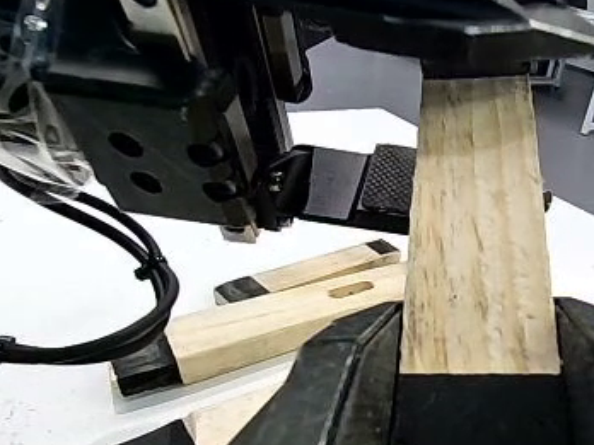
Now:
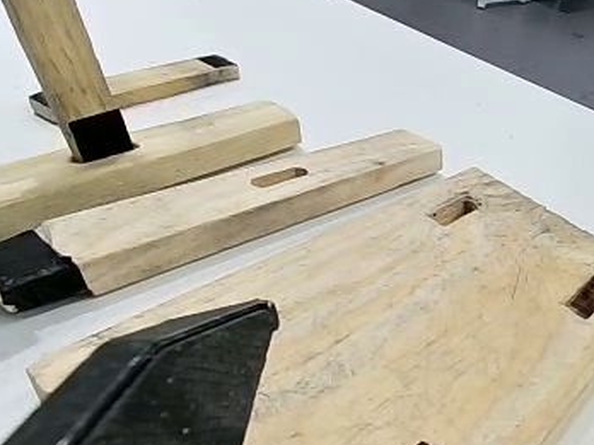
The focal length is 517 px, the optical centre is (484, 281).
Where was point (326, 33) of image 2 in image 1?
hidden
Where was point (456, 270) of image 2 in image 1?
out of view
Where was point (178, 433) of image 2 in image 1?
on the gripper
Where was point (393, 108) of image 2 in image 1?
hidden
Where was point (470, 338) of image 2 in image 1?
out of view
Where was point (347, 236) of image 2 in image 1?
out of view
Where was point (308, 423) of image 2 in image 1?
out of view
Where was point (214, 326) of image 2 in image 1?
on the gripper
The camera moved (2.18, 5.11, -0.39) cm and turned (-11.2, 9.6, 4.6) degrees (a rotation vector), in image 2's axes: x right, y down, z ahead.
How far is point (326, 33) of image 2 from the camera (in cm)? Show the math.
Same point in image 1: hidden, so can't triangulate
Estimated depth ≈ 51.2 cm
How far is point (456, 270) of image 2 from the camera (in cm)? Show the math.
Same point in image 1: out of view, so can't triangulate
Estimated depth ≈ 24.4 cm
